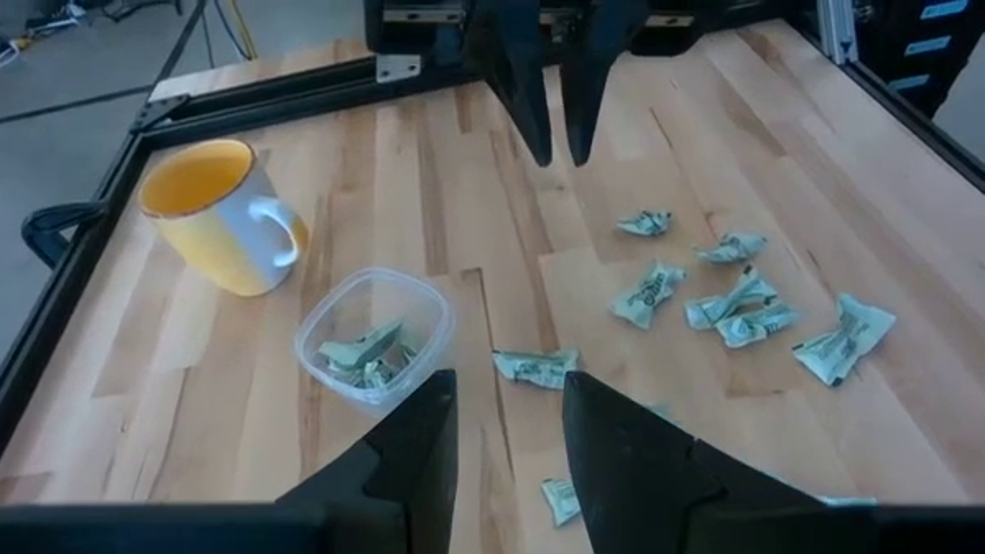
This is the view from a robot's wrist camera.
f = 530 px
Gripper-view vertical move to the small wrapper @ <559, 492> ... down
the green-and-white packet @ <829, 354> horizontal offset from tool tip (mm; count right as positive) ... 205
the small wrapper @ <559, 492> lateral offset from jaws (mm; positive means right) ... 42
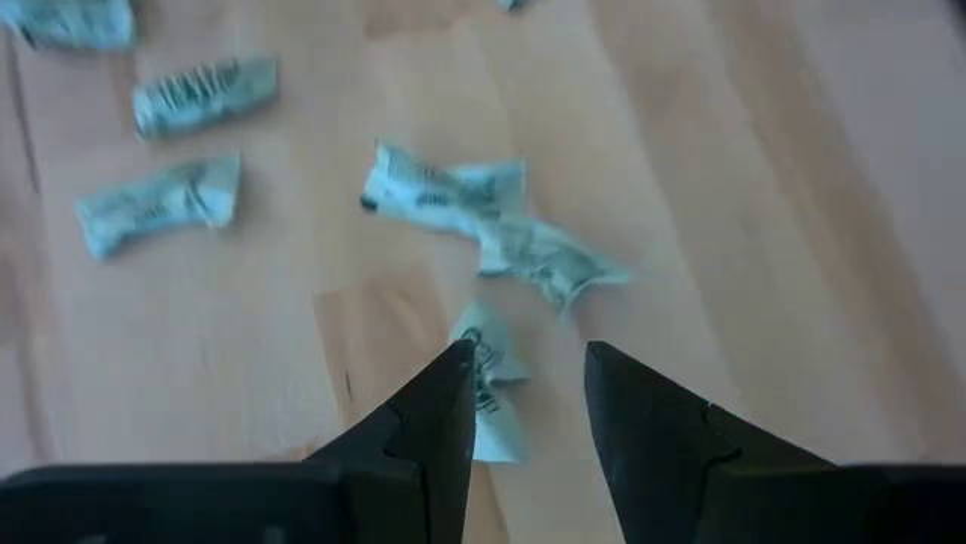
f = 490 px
Gripper-view vertical move to the small wrapper @ <186, 195> ... up
the small wrapper @ <186, 195> horizontal offset from tool tip (mm; use signs: + is right) ... -116
the pale green-and-white paper wrapper @ <480, 327> lateral offset from jaws (mm; use signs: + is right) ... -13
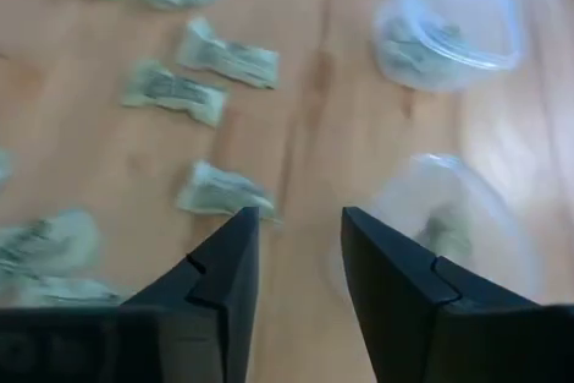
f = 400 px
Gripper-view vertical move to the pinched packet @ <158, 88> ... up
the pinched packet @ <158, 88> horizontal offset from tool tip (mm; count right as positive) ... -69
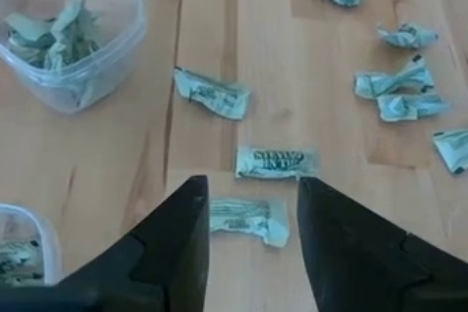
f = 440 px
the green-and-white packet @ <461, 143> horizontal offset from tool tip (mm; positive means right) ... 156
